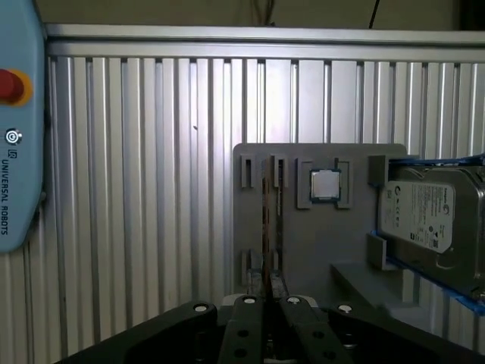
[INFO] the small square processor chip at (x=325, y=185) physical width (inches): 1.4
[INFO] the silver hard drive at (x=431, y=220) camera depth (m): 0.262
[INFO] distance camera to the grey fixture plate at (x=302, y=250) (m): 0.356
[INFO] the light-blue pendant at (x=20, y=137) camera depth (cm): 30.8
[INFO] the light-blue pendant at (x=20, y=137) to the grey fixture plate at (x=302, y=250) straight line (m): 0.332
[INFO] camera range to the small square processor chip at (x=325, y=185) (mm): 340
